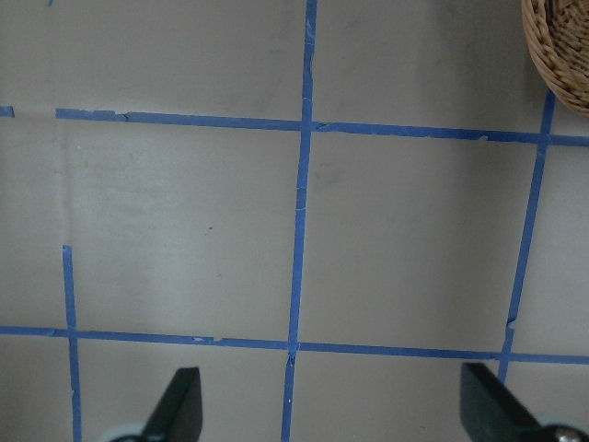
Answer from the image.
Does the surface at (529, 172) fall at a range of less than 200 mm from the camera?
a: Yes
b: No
b
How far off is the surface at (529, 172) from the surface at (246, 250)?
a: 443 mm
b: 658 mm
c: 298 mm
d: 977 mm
c
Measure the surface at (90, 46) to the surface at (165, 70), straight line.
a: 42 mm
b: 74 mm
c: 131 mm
b
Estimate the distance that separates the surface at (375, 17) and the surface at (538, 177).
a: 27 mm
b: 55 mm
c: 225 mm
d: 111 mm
c
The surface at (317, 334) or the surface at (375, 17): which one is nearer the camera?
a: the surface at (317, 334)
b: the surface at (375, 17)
b
